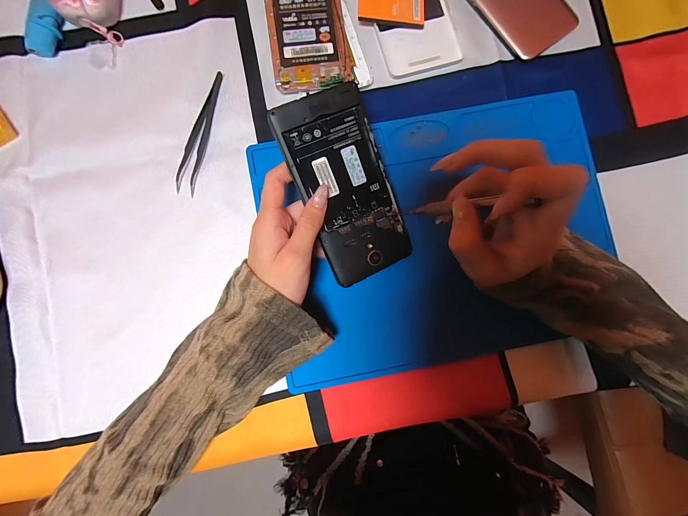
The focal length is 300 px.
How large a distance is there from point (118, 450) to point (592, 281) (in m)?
0.362

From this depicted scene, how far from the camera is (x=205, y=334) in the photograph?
217 mm

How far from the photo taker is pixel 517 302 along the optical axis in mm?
234

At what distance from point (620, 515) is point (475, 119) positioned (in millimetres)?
815

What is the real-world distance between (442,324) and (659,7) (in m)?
0.389

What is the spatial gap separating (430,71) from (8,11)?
1.349 feet

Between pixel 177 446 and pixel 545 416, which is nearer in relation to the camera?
pixel 177 446

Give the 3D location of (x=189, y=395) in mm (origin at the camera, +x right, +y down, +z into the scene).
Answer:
(-109, 97, 210)

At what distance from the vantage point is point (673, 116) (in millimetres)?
288

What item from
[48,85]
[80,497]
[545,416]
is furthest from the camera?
[545,416]

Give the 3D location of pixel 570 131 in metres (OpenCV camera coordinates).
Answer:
(0.219, -0.122, 0.287)

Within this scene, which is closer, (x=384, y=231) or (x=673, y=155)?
(x=384, y=231)

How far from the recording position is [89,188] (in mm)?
270

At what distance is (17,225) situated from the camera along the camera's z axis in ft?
0.877

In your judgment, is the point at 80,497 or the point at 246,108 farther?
the point at 246,108

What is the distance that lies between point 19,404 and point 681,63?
69.6 centimetres

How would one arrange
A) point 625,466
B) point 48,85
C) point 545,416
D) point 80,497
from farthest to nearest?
point 545,416 → point 625,466 → point 48,85 → point 80,497

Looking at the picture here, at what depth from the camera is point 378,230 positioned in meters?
0.255

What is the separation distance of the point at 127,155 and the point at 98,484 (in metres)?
0.262

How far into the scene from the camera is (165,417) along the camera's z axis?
0.208m

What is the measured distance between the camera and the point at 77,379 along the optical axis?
0.856ft

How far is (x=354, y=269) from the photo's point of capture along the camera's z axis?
0.253 m

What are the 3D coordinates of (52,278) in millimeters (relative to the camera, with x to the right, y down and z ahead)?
(-260, 19, 265)
